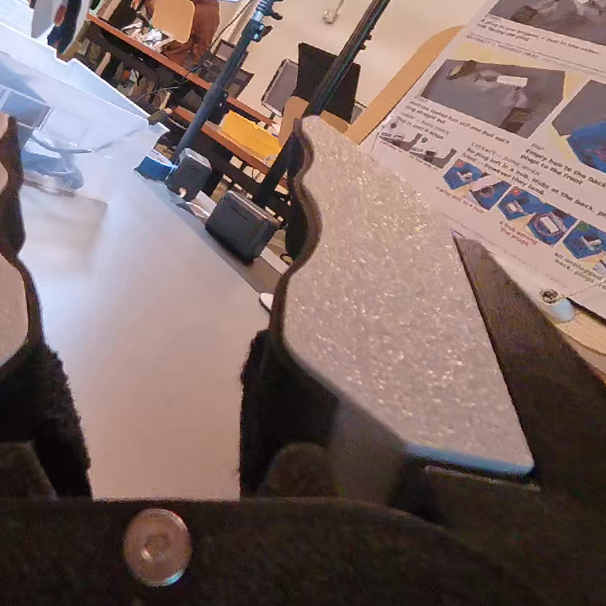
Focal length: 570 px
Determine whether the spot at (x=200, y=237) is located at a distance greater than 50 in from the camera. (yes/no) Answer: No.
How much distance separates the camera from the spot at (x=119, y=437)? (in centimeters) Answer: Approx. 28.8 cm.
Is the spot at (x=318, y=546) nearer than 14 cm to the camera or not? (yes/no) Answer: Yes.
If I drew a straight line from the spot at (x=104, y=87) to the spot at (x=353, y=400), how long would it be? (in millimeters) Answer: Approx. 637 mm.
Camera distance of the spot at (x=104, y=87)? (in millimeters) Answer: Approx. 608 mm.
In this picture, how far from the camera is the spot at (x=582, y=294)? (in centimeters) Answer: Approx. 52.8 cm.
